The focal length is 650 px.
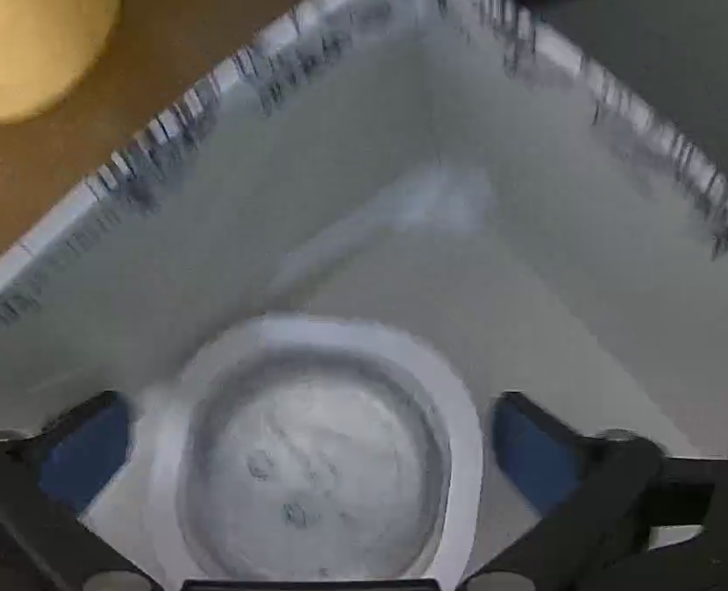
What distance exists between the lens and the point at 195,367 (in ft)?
0.513

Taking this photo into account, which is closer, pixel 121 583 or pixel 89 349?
pixel 121 583

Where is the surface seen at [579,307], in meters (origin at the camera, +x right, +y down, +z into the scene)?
(0.057, 0.004, 0.167)

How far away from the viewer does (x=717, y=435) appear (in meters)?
0.142

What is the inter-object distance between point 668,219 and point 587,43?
0.422 ft

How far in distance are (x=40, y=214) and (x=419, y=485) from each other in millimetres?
165

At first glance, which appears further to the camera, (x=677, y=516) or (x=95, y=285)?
(x=95, y=285)

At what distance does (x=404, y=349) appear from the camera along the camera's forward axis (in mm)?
154

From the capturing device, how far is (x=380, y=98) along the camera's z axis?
12.6 centimetres

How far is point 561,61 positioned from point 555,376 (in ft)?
0.333

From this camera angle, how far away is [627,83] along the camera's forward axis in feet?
0.639

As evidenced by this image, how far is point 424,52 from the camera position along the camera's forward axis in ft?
0.397

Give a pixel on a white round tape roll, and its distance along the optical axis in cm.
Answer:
[321, 452], 14.9 cm

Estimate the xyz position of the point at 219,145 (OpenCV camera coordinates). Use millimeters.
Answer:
(-24, -25, 107)

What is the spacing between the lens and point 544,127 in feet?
0.360

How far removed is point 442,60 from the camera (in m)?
0.119

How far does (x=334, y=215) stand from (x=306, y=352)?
3.3 cm

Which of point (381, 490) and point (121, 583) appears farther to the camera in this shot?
point (381, 490)
